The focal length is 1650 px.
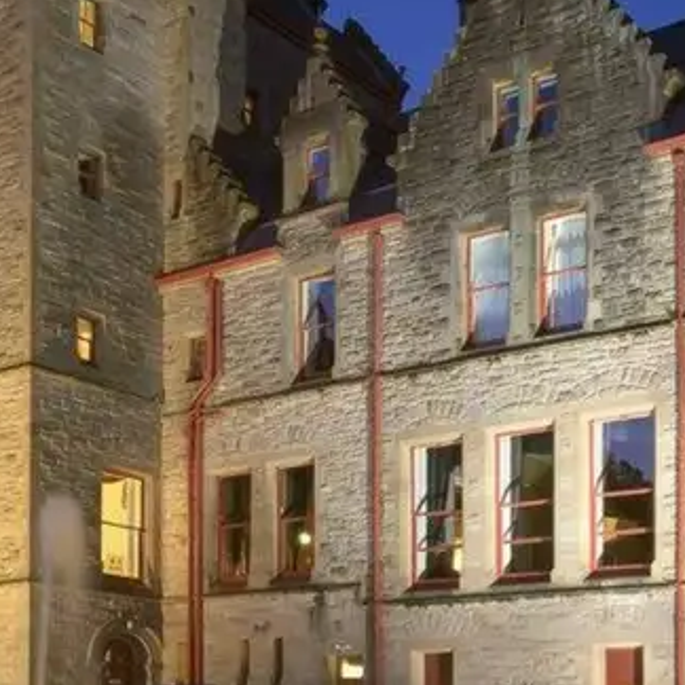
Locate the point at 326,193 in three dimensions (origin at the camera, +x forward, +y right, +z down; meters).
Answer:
(35.76, -0.34, -3.22)

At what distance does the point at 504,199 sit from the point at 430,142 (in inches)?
95.1

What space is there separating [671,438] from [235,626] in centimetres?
1152

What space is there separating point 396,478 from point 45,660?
7.90 metres

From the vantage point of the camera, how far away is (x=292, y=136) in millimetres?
36462

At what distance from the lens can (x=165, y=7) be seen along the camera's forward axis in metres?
39.4

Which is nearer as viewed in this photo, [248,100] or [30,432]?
[30,432]

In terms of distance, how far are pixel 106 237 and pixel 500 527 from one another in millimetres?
11578

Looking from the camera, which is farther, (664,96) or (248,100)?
(248,100)

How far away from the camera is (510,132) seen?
32.4 metres

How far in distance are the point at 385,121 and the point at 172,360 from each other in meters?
7.96

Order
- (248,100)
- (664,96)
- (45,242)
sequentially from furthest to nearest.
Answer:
(248,100) → (45,242) → (664,96)

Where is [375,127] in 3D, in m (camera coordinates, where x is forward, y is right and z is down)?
(37.08, 0.73, -4.82)

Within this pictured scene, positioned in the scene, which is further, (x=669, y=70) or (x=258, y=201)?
(x=258, y=201)

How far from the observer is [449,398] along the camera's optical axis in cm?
3222

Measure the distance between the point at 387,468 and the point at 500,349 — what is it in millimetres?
3645

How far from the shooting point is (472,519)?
3170 cm

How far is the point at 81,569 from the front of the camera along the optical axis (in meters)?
35.4

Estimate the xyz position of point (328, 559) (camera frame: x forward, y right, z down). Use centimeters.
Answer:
(3401, -26, 442)

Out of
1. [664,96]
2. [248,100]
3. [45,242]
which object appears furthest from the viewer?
[248,100]

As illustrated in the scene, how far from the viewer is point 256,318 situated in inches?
1441

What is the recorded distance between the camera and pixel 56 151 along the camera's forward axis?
118 feet

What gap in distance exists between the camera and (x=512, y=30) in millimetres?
32267
